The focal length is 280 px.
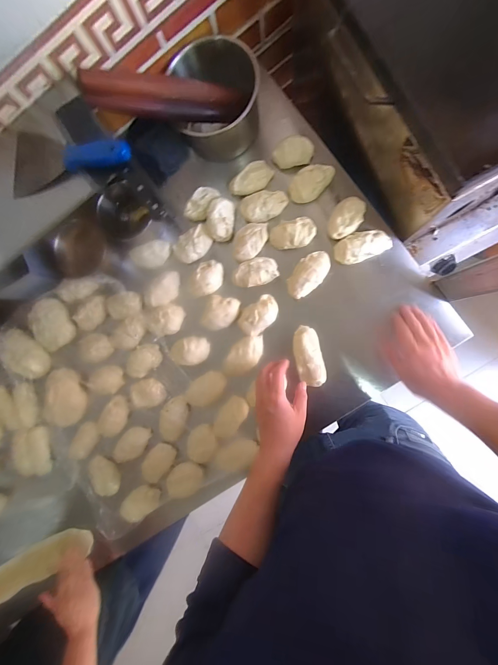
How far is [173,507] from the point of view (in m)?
0.621

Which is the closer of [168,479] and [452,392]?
[452,392]

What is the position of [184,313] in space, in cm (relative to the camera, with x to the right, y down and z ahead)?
(-15.3, -4.4, 64.9)

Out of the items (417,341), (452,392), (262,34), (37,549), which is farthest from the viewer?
(37,549)

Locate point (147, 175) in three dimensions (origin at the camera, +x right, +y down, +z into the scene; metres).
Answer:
(-0.239, -0.369, 0.649)

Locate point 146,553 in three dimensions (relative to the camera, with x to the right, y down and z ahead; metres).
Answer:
(-0.326, 0.702, 0.877)

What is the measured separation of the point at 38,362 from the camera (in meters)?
0.695

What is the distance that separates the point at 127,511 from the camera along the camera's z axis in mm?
625

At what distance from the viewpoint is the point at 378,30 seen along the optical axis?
482mm

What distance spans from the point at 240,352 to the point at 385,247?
37.4 centimetres

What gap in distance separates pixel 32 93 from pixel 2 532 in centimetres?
107.2

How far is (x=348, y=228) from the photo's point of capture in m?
0.571

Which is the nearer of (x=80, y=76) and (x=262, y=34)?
(x=80, y=76)

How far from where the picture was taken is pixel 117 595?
31.75 inches

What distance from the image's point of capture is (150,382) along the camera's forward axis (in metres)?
0.634

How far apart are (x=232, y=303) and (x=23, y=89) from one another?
51.5 centimetres

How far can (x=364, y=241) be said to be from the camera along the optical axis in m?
0.555

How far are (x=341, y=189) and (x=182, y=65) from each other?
0.454 metres

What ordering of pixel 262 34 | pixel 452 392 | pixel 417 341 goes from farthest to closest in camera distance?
pixel 262 34, pixel 417 341, pixel 452 392

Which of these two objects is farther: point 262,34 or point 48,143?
point 262,34

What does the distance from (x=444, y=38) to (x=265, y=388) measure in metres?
0.666

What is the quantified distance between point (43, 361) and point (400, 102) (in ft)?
2.966

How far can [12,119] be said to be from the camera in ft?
1.678
